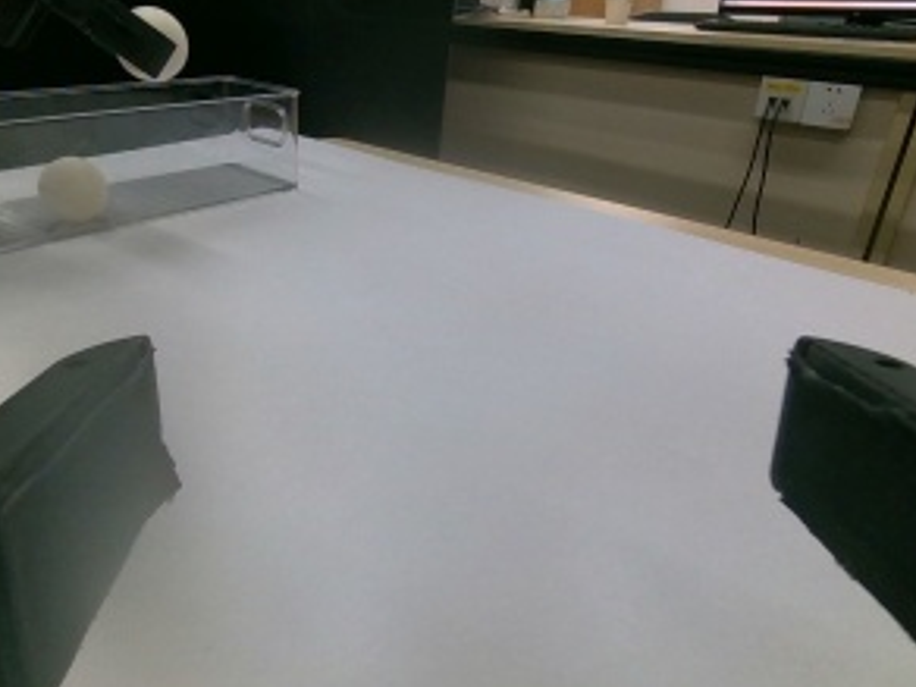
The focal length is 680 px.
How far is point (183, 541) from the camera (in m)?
0.20
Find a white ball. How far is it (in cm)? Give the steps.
Location: (73, 186)
Endpoints: (72, 158), (72, 221)
Size in pixels = 221 - 158 = 63 px
Physical size ≈ 3.8 cm
Depth = focal length · physical size / size in pixels = 680 · 3.8 / 63 = 41.0 cm
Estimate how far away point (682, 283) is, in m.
0.37
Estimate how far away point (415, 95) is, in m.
1.34
